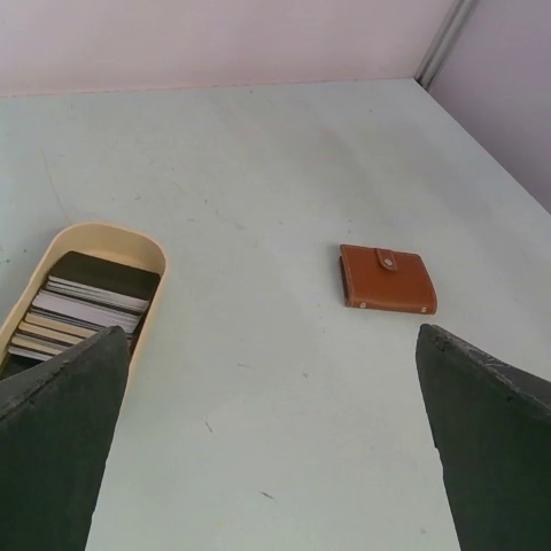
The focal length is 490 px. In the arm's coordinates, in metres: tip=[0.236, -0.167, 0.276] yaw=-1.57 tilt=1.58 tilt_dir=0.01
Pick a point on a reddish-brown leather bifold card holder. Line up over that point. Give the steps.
Reddish-brown leather bifold card holder: at (387, 284)
Where the gripper would land: (174, 538)
Error right in the picture ≈ 0.194 m
Error up in the picture ≈ 0.256 m
Picture right, in the arm's axes = (cos(yaw), sin(yaw)) = (cos(-1.57), sin(-1.57)) = (0.001, -1.000)
Picture up, in the arm's axes = (-sin(yaw), cos(yaw)) = (1.000, 0.001)
Move = error right × picture right + error up × picture up = 0.194 × (0.001, -1.000) + 0.256 × (1.000, 0.001) = (0.256, -0.194) m
Goal = tip + move = (0.236, -0.167) + (0.256, -0.194) = (0.492, -0.361) m
Distance to move = √(0.256² + (-0.194)²) = 0.321 m
Lined up to begin with (within 0.02 m)? 0.321 ≥ 0.02, so no
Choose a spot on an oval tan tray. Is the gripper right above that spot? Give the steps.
Oval tan tray: at (100, 240)
Where the gripper would land: (174, 538)
Error right in the picture ≈ -0.104 m
Error up in the picture ≈ 0.239 m
Picture right, in the arm's axes = (cos(yaw), sin(yaw)) = (cos(-1.57), sin(-1.57)) = (0.001, -1.000)
Picture up, in the arm's axes = (-sin(yaw), cos(yaw)) = (1.000, 0.001)
Move = error right × picture right + error up × picture up = -0.104 × (0.001, -1.000) + 0.239 × (1.000, 0.001) = (0.239, 0.104) m
Goal = tip + move = (0.236, -0.167) + (0.239, 0.104) = (0.475, -0.063) m
Distance to move = √(0.239² + 0.104²) = 0.261 m
Lined up (within 0.02 m)? 0.261 ≥ 0.02, so no
